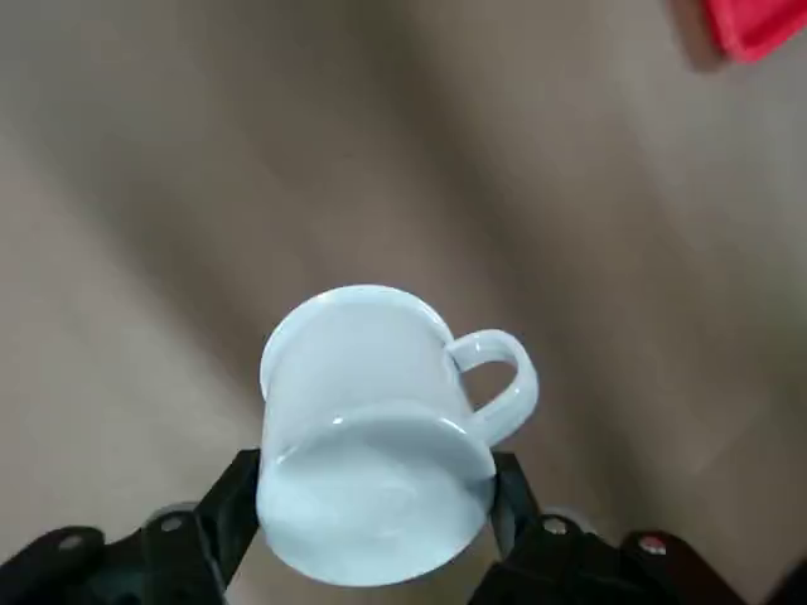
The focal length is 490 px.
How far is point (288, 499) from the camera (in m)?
0.13
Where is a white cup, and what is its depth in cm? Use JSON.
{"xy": [376, 479], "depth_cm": 12.7}
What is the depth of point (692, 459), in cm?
61.3
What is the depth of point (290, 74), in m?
0.39
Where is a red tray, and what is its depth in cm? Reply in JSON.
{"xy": [749, 25], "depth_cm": 53.6}
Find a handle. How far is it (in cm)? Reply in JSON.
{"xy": [506, 412], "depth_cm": 13.9}
